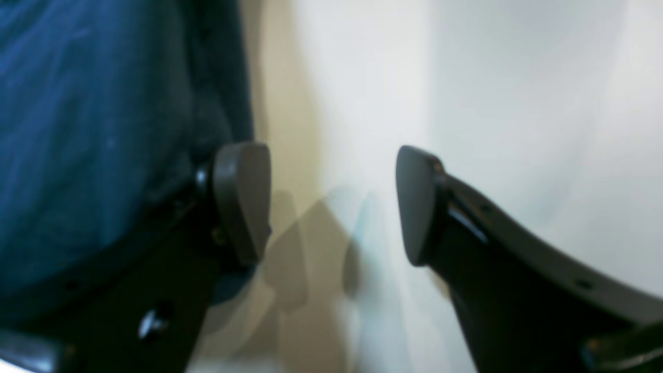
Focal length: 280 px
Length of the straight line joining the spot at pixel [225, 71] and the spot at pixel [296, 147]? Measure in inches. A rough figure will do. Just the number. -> 2
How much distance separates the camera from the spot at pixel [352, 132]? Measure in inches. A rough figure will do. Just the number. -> 5
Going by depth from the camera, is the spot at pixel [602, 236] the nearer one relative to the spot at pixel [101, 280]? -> No.
